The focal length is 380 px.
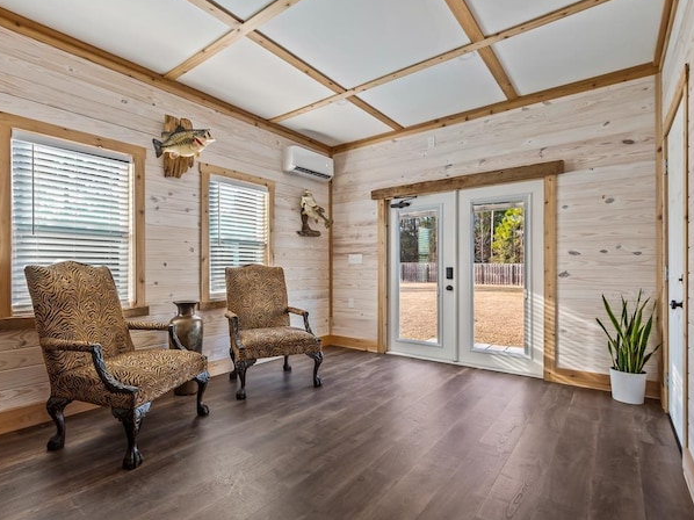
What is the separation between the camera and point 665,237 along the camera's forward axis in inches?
114

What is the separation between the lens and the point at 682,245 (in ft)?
7.06

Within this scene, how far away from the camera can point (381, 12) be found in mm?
2464

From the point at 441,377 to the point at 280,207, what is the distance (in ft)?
8.49

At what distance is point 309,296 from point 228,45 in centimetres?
290

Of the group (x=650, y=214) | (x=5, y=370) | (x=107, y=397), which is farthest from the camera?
(x=650, y=214)

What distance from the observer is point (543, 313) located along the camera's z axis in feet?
11.8

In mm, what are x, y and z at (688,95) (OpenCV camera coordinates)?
(1760, -845, 1951)

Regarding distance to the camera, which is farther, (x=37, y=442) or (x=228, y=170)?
(x=228, y=170)

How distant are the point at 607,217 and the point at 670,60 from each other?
1.21 m

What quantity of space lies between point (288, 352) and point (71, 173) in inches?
85.4

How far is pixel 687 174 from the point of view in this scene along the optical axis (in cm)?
199

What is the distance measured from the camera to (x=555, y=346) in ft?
11.6

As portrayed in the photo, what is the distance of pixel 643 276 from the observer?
10.3 ft

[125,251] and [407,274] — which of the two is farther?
[407,274]

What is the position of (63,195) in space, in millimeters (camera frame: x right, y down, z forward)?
(-2068, -469, 2845)

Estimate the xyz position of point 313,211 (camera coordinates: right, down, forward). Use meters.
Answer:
(-0.41, -0.59, 4.76)

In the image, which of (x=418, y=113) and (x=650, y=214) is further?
(x=418, y=113)

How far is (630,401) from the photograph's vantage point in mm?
2939

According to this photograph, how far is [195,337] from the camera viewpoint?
321 cm

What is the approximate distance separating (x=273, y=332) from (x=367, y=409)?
1.15m

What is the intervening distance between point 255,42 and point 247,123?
143cm

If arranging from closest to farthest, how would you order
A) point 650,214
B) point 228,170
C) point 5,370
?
point 5,370
point 650,214
point 228,170
